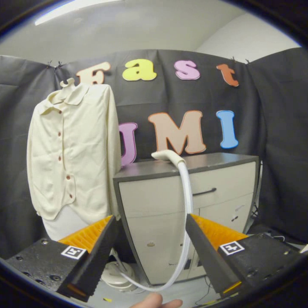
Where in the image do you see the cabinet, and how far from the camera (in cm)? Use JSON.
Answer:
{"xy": [153, 196], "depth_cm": 41.0}

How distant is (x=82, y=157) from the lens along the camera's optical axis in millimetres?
432

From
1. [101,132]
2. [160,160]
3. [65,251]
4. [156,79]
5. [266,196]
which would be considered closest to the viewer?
[65,251]

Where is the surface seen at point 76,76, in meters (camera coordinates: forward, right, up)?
(0.765, -0.576, 0.677)

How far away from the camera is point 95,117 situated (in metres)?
0.447

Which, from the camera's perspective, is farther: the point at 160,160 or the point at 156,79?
the point at 156,79

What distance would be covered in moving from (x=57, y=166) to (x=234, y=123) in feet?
3.559

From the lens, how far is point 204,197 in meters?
0.427

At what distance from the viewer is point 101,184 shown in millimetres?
420

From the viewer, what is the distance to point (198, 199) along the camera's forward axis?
0.425 meters

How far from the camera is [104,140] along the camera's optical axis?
45.0cm

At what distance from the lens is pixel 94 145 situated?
436 millimetres

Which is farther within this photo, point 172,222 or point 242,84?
point 242,84

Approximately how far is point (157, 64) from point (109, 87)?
572mm

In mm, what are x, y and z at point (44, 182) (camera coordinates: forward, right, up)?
(418, -434, -123)

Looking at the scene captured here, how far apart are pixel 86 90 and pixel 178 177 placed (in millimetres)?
512

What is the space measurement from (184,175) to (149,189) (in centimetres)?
11.6

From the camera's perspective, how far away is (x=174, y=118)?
33.02 inches
